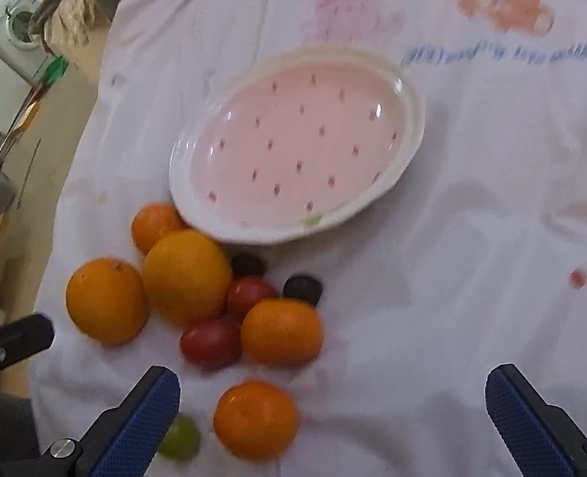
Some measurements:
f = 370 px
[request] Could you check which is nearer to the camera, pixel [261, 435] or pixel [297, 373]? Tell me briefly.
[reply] Looks like pixel [261, 435].
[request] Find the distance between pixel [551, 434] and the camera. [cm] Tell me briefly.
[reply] Around 6.0 cm.
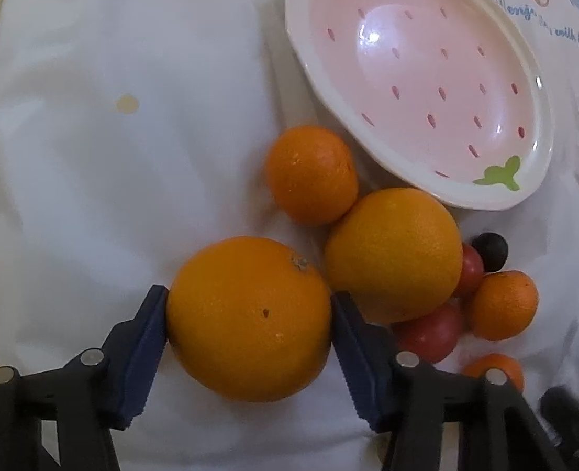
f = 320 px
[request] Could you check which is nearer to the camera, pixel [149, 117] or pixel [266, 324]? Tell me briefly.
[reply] Looks like pixel [266, 324].
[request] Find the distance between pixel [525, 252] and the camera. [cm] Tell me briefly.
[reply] Around 17.5 cm.
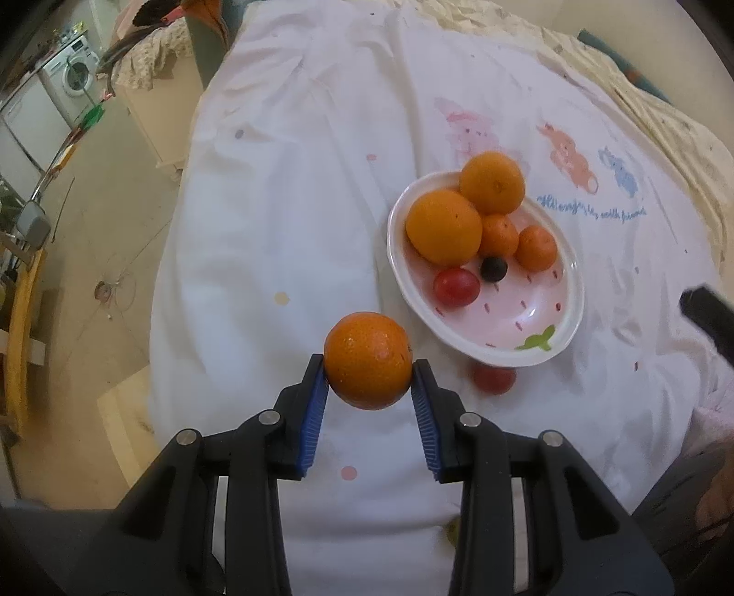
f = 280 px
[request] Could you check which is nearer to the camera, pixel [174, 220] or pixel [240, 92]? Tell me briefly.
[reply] Looks like pixel [174, 220].
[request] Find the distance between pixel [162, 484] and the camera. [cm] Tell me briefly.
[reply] Around 4.5 cm.
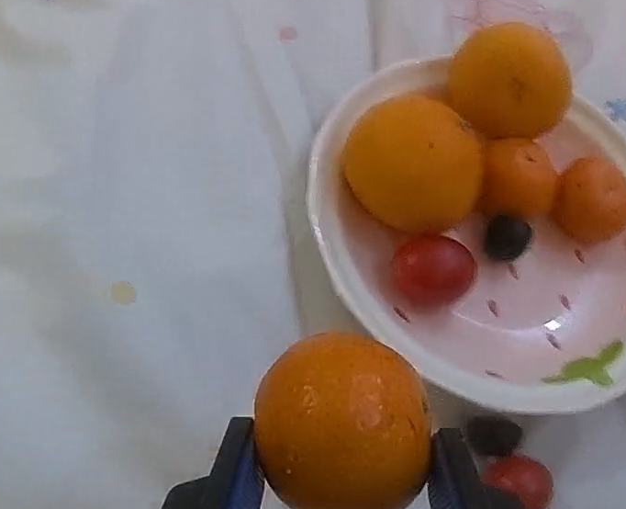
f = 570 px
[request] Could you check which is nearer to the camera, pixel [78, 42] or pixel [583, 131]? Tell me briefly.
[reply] Looks like pixel [78, 42].
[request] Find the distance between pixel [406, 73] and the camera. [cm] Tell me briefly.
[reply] Around 28.8 cm.
